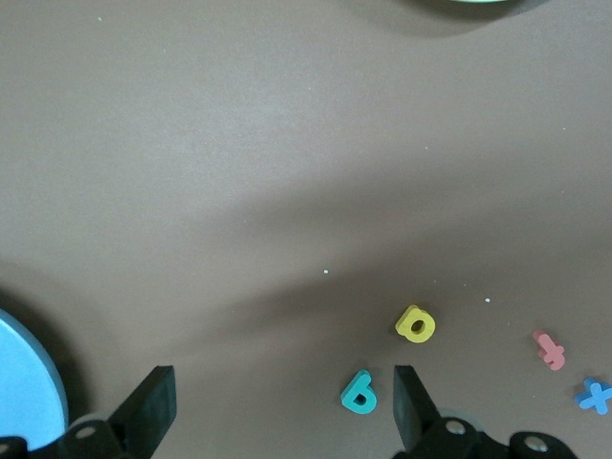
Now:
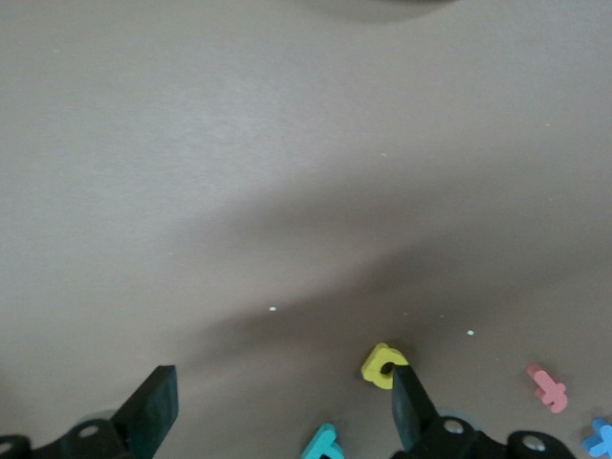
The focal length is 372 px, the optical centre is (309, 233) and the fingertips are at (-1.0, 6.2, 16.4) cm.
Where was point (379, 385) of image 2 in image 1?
[410, 339]
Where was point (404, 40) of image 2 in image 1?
[448, 52]
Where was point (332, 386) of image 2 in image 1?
[370, 339]
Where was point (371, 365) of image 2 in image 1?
[404, 322]
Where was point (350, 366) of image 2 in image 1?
[385, 323]
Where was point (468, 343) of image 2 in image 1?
[485, 309]
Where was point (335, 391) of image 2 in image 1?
[372, 343]
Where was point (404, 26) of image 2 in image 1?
[450, 40]
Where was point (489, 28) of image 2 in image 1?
[521, 45]
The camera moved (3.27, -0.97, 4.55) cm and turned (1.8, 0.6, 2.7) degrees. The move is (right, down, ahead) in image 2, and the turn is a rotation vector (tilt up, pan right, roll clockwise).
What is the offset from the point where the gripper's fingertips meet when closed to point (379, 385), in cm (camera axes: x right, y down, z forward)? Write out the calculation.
Match in image 1: (410, 339)
Lens distortion: small
Without the rotation = (410, 339) rotated by (-1.8, -0.6, -2.7) degrees = (412, 347)
Disparity in y = 347 - 385 = -38 px
Pixels from centre = 347 - 233 = 114 px
Depth = (focal length * move down - pixels from centre * move ahead) / disparity = (372 * (-0.97) - 114 * 4.55) / (-38) = (-360.84 - 518.7) / (-38) = -879.54 / (-38) = 23.1 cm
Right of the camera = (x - centre x) * depth / focal length = (379 - 309) * 23.1 / 372 = 4.3 cm
Down from the camera = (y - centre y) * depth / focal length = (385 - 233) * 23.1 / 372 = 9.4 cm
Offset = (right, down, depth) - fingertips = (4.3, 9.4, 23.1) - (-1.0, 6.2, 16.4) = (5.3, 3.2, 6.7) cm
Between the fingers? no
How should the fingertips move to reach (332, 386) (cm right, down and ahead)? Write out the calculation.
Match in image 1: (370, 339)
Lens distortion: small
Without the rotation = (370, 339) rotated by (-1.8, -0.6, -2.7) degrees = (372, 349)
Disparity in x = 372 - 332 = 40 px
Pixels from centre = 372 - 309 = 63 px
Depth = (focal length * move right - pixels from centre * move ahead) / disparity = (372 * 3.27 - 63 * 4.55) / 40 = (1216.44 - 286.65) / 40 = 929.79 / 40 = 23.2 cm
Right of the camera = (x - centre x) * depth / focal length = (332 - 309) * 23.2 / 372 = 1.4 cm
Down from the camera = (y - centre y) * depth / focal length = (386 - 233) * 23.2 / 372 = 9.5 cm
Offset = (right, down, depth) - fingertips = (1.4, 9.5, 23.2) - (-1.0, 6.2, 16.4) = (2.4, 3.3, 6.8) cm
Between the fingers? no
